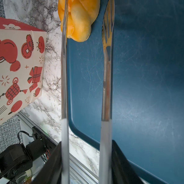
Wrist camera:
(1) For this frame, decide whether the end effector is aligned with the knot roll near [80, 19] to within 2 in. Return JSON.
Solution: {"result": false}
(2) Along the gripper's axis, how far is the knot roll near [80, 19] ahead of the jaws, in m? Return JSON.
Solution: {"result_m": 0.137}
